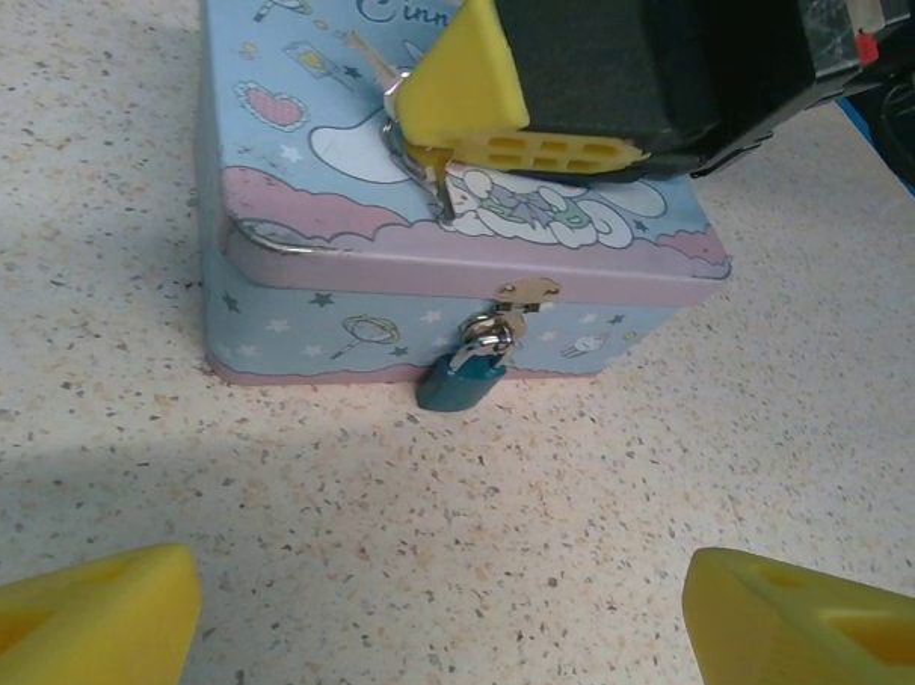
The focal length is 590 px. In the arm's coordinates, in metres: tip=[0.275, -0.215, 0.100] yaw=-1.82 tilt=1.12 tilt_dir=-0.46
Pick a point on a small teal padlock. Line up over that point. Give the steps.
Small teal padlock: pixel (464, 376)
Going straight down, the gripper lands at: (307, 653)
Error right in the picture ≈ 0.035 m
Error up in the picture ≈ 0.084 m
Picture right, in the arm's axes = (cos(yaw), sin(yaw)) = (cos(-1.82), sin(-1.82)) = (-0.247, -0.969)
Picture up, in the arm's axes = (-sin(yaw), cos(yaw)) = (0.969, -0.247)
Move = error right × picture right + error up × picture up = 0.035 × (-0.247, -0.969) + 0.084 × (0.969, -0.247) = (0.073, -0.055) m
New position = tip + move = (0.275, -0.215) + (0.073, -0.055) = (0.348, -0.270) m
Length of the move = √(0.073² + (-0.055)²) = 0.091 m
Lined up already (within 0.02 m)? 0.091 ≥ 0.02, so no
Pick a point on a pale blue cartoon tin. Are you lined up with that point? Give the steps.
Pale blue cartoon tin: pixel (338, 279)
Going straight down, the gripper lands at: (307, 653)
Error right in the picture ≈ -0.017 m (measured parallel to the ground, though from here the point appears right of the landing spot)
Error up in the picture ≈ 0.079 m
Picture right, in the arm's axes = (cos(yaw), sin(yaw)) = (cos(-1.82), sin(-1.82)) = (-0.247, -0.969)
Picture up, in the arm's axes = (-sin(yaw), cos(yaw)) = (0.969, -0.247)
Move = error right × picture right + error up × picture up = -0.017 × (-0.247, -0.969) + 0.079 × (0.969, -0.247) = (0.081, -0.003) m
New position = tip + move = (0.275, -0.215) + (0.081, -0.003) = (0.356, -0.218) m
Length of the move = √(0.081² + (-0.003)²) = 0.081 m
Lined up (within 0.02 m)? 0.081 ≥ 0.02, so no
